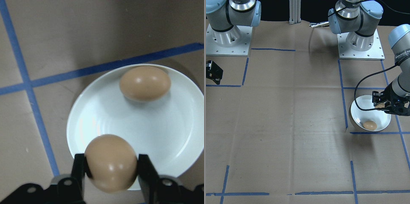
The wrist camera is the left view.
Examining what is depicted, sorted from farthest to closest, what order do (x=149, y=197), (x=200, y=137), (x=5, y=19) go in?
1. (x=200, y=137)
2. (x=5, y=19)
3. (x=149, y=197)

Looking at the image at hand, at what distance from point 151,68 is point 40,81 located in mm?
138

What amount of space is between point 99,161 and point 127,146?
2.4cm

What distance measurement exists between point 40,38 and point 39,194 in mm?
188

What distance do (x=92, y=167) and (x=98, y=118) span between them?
0.124 meters

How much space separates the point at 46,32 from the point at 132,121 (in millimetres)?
158

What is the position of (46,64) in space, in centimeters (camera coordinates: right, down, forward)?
(-6.9, -4.7, 24.4)

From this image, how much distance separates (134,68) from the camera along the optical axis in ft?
0.742

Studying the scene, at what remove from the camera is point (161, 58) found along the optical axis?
24.7 centimetres

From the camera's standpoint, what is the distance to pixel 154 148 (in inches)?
11.12

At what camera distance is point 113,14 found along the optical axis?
0.230 meters

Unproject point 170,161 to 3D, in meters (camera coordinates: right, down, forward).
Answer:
(0.098, 0.086, 0.289)

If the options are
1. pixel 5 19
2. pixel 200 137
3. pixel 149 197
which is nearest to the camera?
pixel 149 197

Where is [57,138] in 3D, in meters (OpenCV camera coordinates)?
(-0.064, 0.052, 0.277)

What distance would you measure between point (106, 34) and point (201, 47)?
0.386ft

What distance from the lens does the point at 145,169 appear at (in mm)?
129

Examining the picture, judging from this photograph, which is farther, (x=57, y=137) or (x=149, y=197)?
(x=57, y=137)

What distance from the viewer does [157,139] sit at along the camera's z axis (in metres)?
0.278

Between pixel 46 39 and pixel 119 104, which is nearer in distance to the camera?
pixel 46 39

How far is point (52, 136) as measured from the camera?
27.6 cm

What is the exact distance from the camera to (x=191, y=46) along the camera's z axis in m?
0.244

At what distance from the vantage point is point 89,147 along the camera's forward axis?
0.505 ft

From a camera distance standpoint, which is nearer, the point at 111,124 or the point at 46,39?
the point at 46,39
